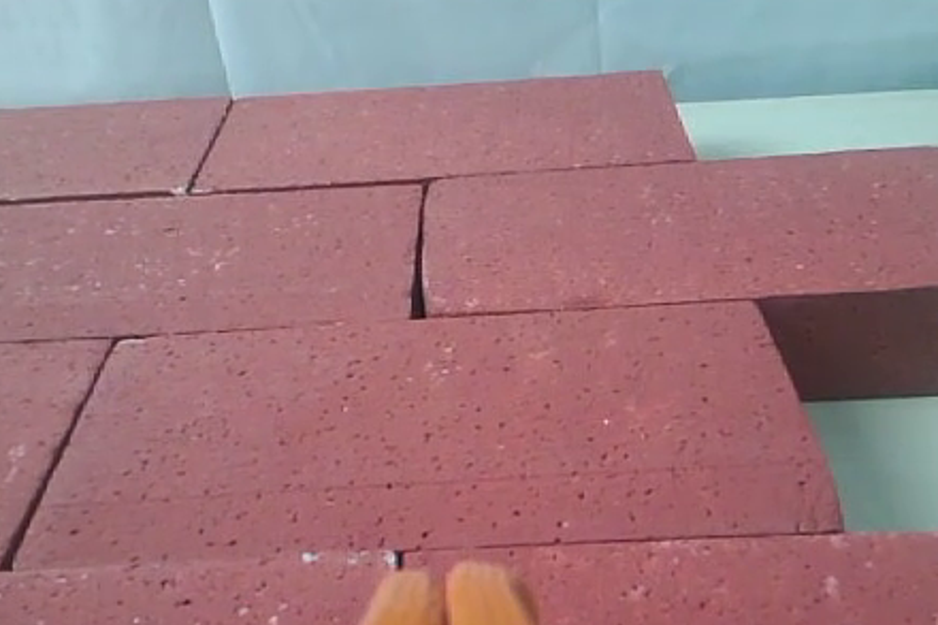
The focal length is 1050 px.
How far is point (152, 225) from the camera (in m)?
0.47
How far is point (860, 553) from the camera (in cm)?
28.1
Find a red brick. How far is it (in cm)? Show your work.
Location: (625, 423)
Edges: (66, 450), (805, 416)
Size in pixels = sqrt((805 - 66)**2 + (450 - 416)**2) = 740 px
Physical size ~ 23.6 cm
Distance from the camera = focal length * physical size / size in pixels = 1050 * 23.6 / 740 = 33.5 cm
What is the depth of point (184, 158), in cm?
52.3
